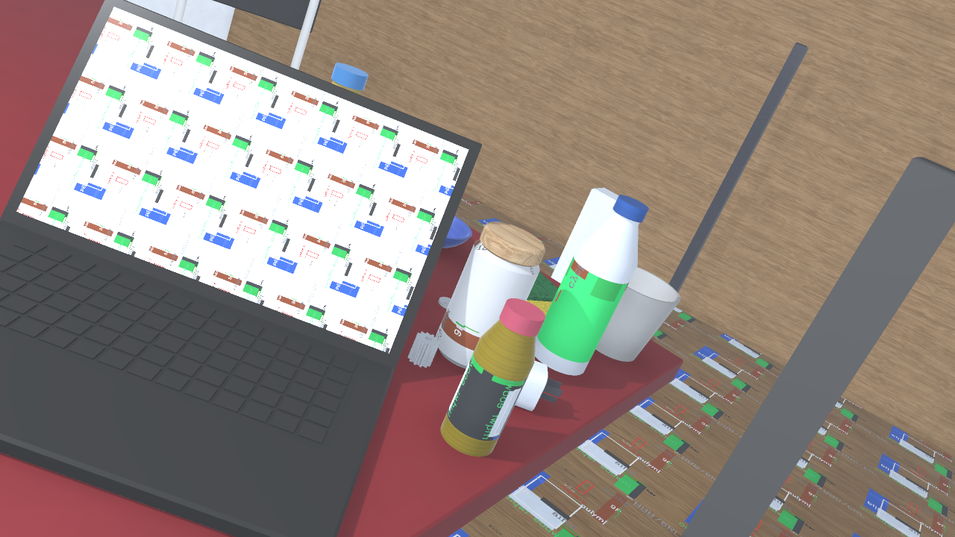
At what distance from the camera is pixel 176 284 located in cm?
61.7

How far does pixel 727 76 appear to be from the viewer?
328.8cm

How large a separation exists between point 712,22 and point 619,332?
2798 mm

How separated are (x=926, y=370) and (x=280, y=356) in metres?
3.25

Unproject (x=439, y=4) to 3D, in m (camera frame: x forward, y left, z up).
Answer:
(3.772, 0.178, 1.247)

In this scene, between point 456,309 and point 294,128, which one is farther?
point 456,309

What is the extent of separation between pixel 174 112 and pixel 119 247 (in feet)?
0.38

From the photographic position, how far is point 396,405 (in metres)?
0.61

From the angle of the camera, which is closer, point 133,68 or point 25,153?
point 133,68

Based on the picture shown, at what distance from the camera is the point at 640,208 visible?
2.347 feet

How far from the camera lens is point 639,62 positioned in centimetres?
342.7

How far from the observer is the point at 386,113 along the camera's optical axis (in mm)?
651

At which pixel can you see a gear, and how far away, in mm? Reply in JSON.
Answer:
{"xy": [424, 349], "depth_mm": 667}

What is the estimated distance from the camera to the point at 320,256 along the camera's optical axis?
2.072ft

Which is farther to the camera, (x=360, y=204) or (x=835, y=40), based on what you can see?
(x=835, y=40)

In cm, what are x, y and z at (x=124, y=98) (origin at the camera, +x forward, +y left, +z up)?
(62.7, 27.8, 13.4)

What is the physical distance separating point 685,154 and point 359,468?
3.13 meters

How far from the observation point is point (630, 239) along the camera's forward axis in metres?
0.72
